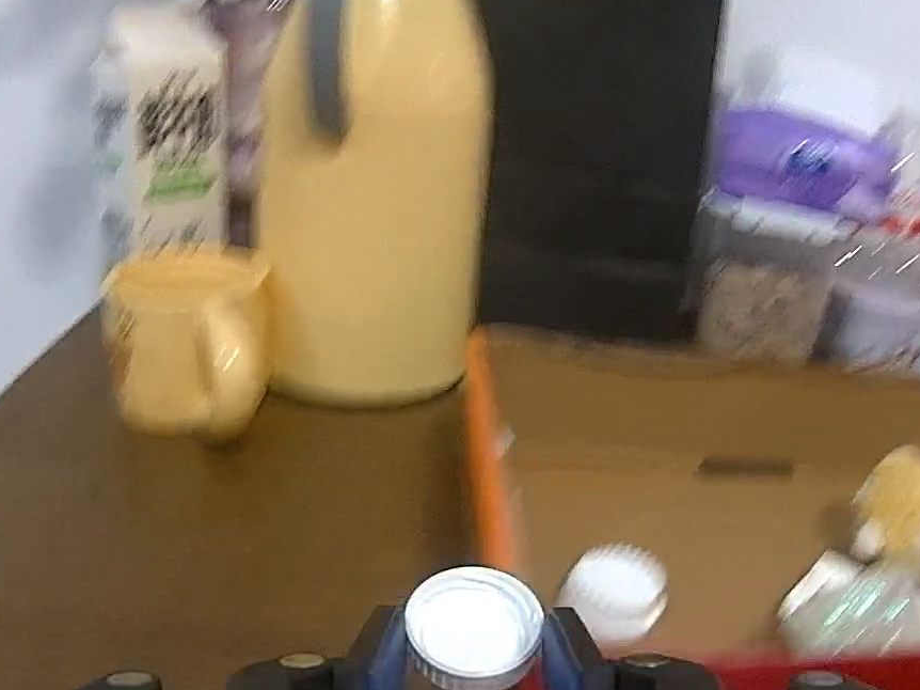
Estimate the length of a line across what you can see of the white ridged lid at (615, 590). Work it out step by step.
Real size ≈ 4.1 cm
Edge pixels: (579, 557), (653, 625)
Apparent size = √((653 − 579)² + (625 − 557)²) = 100 px
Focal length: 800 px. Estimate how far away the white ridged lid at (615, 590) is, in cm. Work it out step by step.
Distance from the camera = focal length × real size / apparent size = 800 × 4.1 / 100 = 32.8 cm
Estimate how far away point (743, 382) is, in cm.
41.2
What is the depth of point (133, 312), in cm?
39.1
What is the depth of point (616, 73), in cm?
52.2
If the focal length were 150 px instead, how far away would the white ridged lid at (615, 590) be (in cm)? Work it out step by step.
Distance from the camera = focal length × real size / apparent size = 150 × 4.1 / 100 = 6.2 cm
